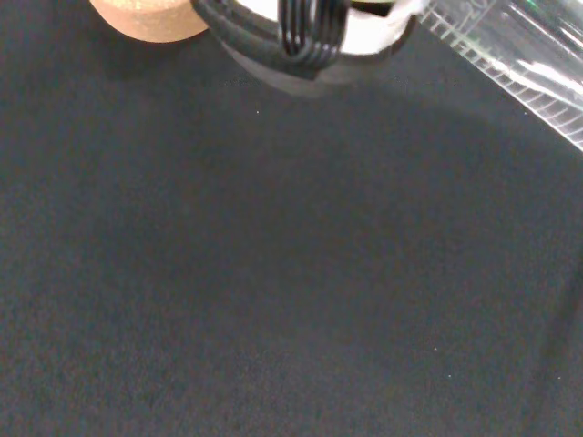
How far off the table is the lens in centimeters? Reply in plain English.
The camera is at 25.7 cm.
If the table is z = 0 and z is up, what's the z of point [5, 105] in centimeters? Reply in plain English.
It's 0.0 cm up.
